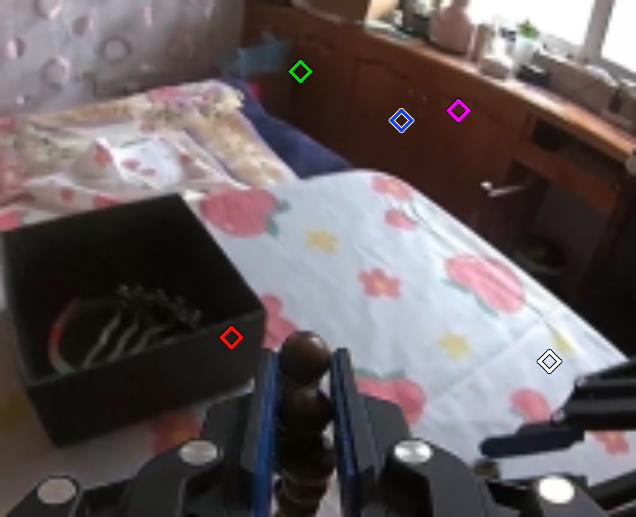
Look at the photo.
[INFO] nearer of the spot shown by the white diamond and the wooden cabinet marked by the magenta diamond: The spot shown by the white diamond
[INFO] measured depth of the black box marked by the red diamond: 229 mm
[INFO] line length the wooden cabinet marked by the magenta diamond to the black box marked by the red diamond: 1354 mm
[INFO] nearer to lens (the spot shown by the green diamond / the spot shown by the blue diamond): The spot shown by the blue diamond
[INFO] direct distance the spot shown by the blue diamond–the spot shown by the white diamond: 1376 mm
